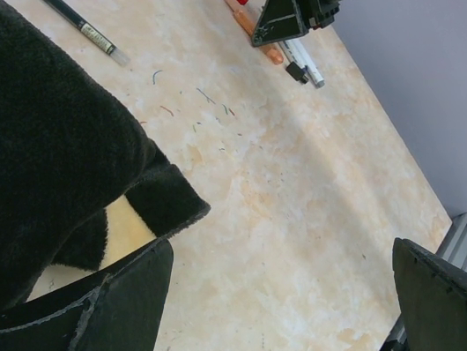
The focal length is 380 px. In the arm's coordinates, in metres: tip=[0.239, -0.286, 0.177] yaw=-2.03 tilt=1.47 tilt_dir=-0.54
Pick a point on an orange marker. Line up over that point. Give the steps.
Orange marker: pixel (242, 18)
Where the gripper would land: (132, 332)
Offset right in the image ≈ 0.052 m
Offset up in the image ≈ 0.394 m
Image right, in the arm's axes = (cos(yaw), sin(yaw)) = (cos(-2.03), sin(-2.03)) = (-0.443, -0.896)
Image up, in the arm's axes = (-sin(yaw), cos(yaw)) = (0.896, -0.443)
Move = offset right × image right + offset up × image up = 0.052 × (-0.443, -0.896) + 0.394 × (0.896, -0.443) = (0.330, -0.221) m
New position = tip + move = (0.239, -0.286) + (0.330, -0.221) = (0.569, -0.507) m
Distance to move = √(0.330² + (-0.221)²) = 0.397 m
Lined up before moving (within 0.02 m)? 0.397 ≥ 0.02, so no
